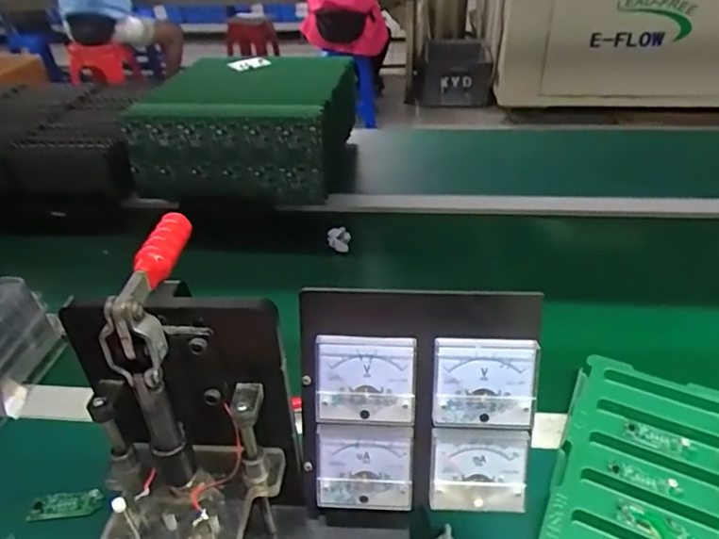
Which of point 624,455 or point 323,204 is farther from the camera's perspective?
point 323,204

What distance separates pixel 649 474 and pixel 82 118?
3.484ft

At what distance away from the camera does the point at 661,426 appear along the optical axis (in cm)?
50.4

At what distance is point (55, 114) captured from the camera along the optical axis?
1.09 metres

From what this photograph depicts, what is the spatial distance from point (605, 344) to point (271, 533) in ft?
1.45

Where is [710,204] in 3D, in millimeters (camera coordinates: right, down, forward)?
(547, -102, 852)

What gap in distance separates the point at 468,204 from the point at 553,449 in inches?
17.79

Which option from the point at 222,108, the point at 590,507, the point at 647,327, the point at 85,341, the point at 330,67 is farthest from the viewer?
the point at 330,67

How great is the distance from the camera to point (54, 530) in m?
0.46

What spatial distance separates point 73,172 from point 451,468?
0.82 meters

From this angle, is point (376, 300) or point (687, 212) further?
point (687, 212)

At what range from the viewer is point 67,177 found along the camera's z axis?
0.92 meters

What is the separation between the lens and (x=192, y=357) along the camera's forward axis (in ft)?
1.01

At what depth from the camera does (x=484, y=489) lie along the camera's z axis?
14.56 inches

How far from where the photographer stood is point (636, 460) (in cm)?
47.8

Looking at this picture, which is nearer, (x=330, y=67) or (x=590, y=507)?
(x=590, y=507)

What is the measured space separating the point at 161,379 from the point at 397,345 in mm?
142

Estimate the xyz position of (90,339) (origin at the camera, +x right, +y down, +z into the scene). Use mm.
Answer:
(-159, 41, 323)

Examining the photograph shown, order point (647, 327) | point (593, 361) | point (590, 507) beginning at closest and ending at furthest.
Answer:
point (590, 507) < point (593, 361) < point (647, 327)

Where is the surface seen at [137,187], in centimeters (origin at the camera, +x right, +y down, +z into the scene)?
(-36.9, -13.7, 90.9)

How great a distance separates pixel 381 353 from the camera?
0.35 m

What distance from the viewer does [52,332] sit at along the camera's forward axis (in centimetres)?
63.3

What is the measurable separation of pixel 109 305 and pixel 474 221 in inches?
26.99
